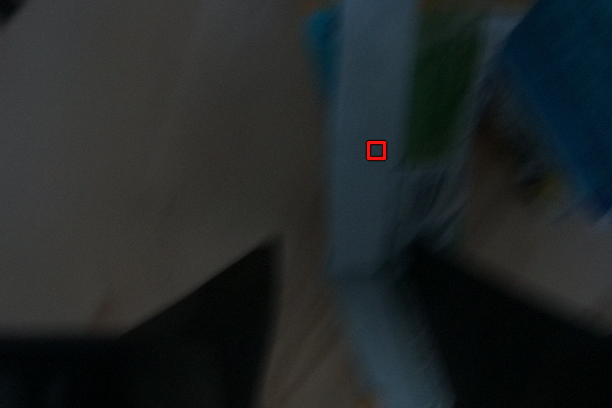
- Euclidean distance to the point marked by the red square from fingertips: 42 mm
